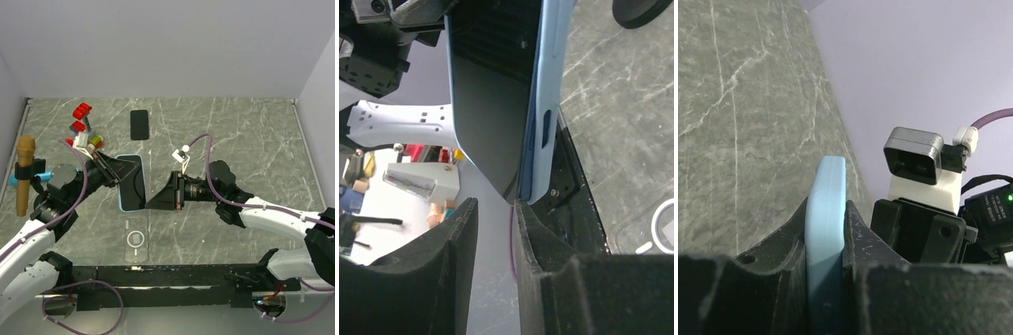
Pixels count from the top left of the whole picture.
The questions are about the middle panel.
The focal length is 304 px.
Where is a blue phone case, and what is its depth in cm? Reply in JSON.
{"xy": [547, 83], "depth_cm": 10.9}
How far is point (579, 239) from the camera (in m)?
0.387
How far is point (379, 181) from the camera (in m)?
2.855
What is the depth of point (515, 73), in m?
0.116
